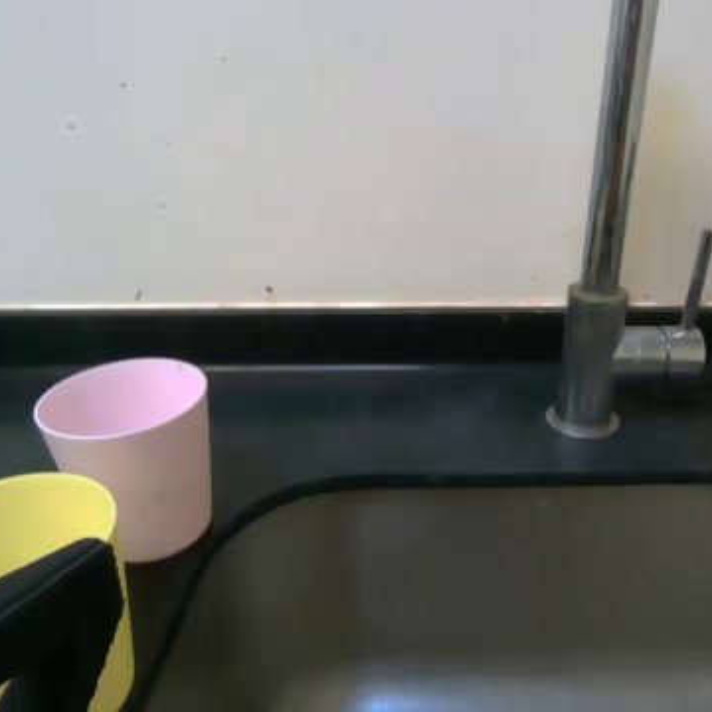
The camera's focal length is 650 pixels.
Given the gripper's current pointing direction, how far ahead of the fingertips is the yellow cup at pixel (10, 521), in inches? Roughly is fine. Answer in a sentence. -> Only counting the approach direction, the yellow cup at pixel (10, 521) is forward of the fingertip plane by 5in.
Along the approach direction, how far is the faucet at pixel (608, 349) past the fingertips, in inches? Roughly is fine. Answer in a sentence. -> Projected onto the approach axis, the distance from the fingertips to the faucet at pixel (608, 349) comes to 11in.
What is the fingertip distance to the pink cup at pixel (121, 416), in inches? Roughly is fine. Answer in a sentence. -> The distance from the fingertips to the pink cup at pixel (121, 416) is 11in.
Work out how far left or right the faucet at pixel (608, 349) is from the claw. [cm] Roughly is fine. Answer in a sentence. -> The lateral move that lines the hand up with the faucet at pixel (608, 349) is 10cm right.
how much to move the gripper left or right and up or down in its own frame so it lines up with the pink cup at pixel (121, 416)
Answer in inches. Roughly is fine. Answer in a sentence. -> The in-plane displacement from the gripper axis to the pink cup at pixel (121, 416) amounts to 6in left and 4in down.
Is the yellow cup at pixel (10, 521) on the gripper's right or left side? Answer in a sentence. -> To center on the yellow cup at pixel (10, 521), the arm must translate left.
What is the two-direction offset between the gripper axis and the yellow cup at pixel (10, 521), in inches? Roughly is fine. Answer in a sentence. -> The in-plane displacement from the gripper axis to the yellow cup at pixel (10, 521) amounts to 7in left and 4in down.
